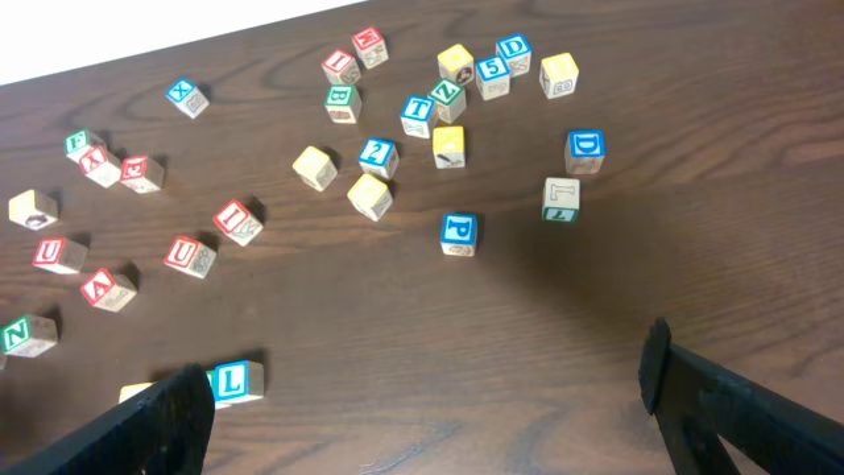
- Image up/down needed from the gripper axis for the yellow cube at (558, 74): up
- the green-edged cube at (344, 103) or the yellow block at (446, 133) closer to end-of-arm tool: the yellow block
- end effector to the yellow cube at (558, 74) axial: 397 millimeters
- the yellow cube at (558, 74) left/right from fingers: right: 142 millimeters
